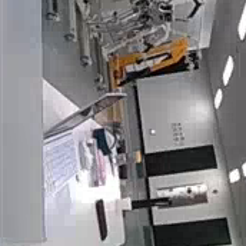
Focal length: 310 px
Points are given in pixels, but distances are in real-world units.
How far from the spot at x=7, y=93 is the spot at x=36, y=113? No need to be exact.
Best guess: 5 cm.
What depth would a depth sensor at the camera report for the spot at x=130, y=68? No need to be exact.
Looks like 641 cm.
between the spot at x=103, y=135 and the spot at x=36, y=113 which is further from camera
The spot at x=103, y=135, I'd say.
